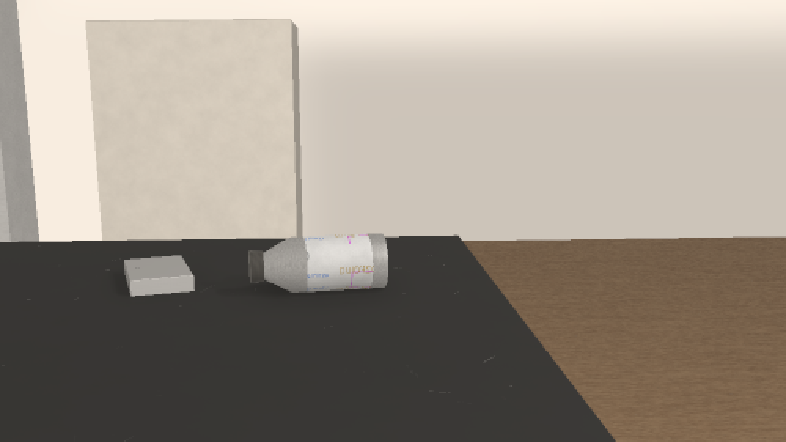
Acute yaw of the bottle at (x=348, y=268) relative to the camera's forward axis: 77 degrees
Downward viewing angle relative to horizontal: 10 degrees
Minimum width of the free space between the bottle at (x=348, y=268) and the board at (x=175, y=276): 5 cm
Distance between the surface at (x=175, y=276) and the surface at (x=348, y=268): 17 cm
